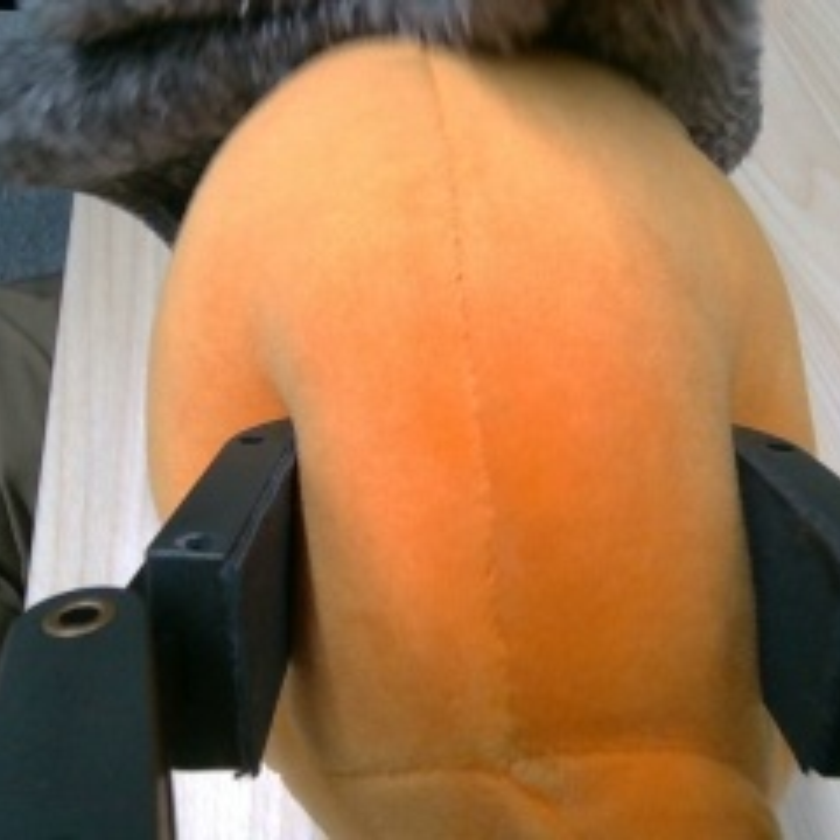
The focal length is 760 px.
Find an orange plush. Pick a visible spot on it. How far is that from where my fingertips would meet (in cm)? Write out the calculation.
Where the fingertips would meet: pixel (490, 464), depth ≈ 11.2 cm
Orange plush: pixel (474, 281), depth ≈ 8.0 cm
Ahead = object depth − fingertip depth = 8.0 − 11.2 = -3.2 cm
Right of the fingertips ≈ -0.4 cm
Down from the fingertips ≈ -2.1 cm
Total distance = √(ahead² + right² + down²) = √((-3.2)² + (-0.4)² + (-2.1)²) = 3.8 cm
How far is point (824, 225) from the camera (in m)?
0.24
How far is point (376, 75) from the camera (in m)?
0.09
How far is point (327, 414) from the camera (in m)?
0.08
